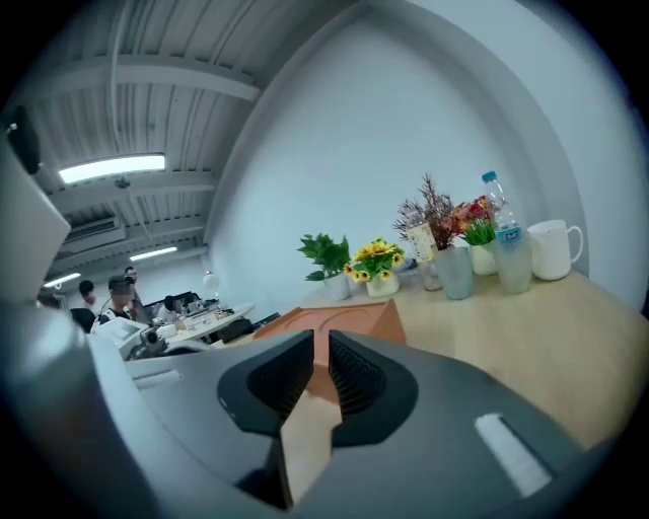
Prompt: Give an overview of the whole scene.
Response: A gripper with black jaws points toward an orange-brown object beside a light wooden tabletop. Potted plants, flowers, a plastic bottle and a white mug are lined up on the table near a pale wall. In the background on the left, several people are in a room with a ribbed ceiling and bright strip lights.

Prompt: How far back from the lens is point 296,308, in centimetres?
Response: approximately 35.4 cm

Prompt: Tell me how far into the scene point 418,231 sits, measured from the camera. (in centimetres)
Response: approximately 33.2 cm

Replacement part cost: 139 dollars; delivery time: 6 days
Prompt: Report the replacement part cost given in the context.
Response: 139 dollars

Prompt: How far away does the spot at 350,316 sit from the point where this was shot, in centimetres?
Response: approximately 23.5 cm

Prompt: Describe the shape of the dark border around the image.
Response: Rounded, with dark corners

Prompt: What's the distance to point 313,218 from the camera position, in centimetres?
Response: approximately 115.7 cm

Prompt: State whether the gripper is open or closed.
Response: Open

